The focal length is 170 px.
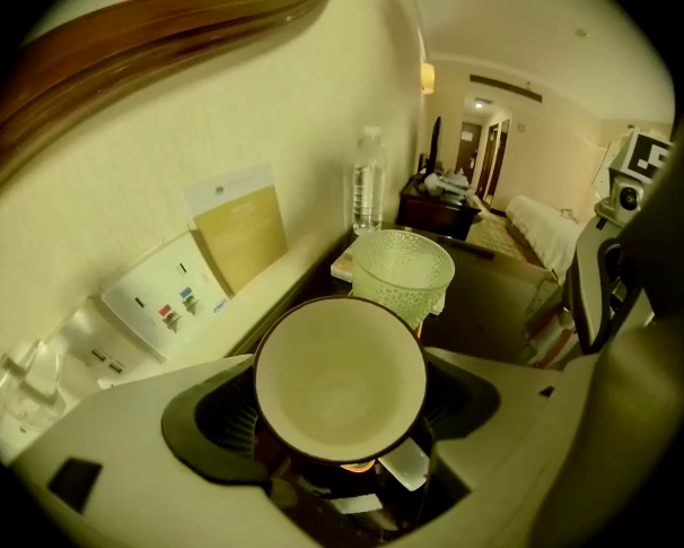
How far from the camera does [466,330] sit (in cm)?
19.9

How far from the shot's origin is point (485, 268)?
0.294 m

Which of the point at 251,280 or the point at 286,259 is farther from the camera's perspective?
the point at 286,259

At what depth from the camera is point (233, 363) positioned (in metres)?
0.075

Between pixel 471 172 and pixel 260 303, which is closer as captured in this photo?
pixel 260 303

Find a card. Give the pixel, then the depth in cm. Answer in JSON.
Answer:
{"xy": [240, 226], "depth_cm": 15.8}

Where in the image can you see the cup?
[342, 377]

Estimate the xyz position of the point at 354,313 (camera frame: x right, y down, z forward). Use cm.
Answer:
(0.8, 2.4, 10.3)

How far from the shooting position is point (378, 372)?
87mm

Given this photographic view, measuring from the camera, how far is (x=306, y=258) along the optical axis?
0.287 m

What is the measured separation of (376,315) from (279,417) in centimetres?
7.4

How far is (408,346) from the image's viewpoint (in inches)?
3.48

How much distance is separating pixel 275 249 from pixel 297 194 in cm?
8.1

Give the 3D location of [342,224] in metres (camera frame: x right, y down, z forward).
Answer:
(0.001, -0.111, 0.371)

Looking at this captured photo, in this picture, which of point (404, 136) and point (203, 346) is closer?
point (203, 346)

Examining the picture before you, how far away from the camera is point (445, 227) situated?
3.315 ft

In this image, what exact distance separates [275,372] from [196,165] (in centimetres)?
16.3

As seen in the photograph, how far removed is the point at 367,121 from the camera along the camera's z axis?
32.6 centimetres

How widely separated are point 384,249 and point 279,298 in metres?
0.175
